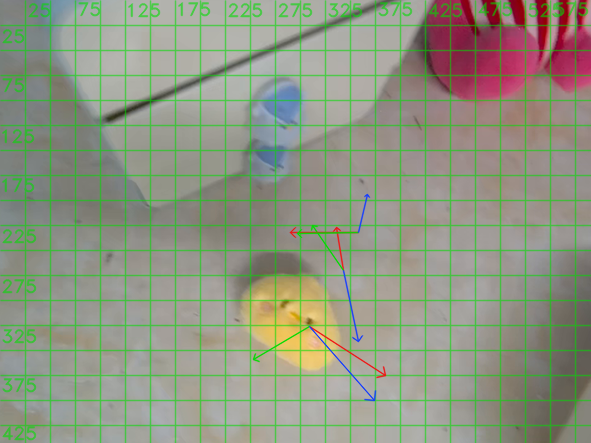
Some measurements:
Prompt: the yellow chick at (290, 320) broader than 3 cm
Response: yes

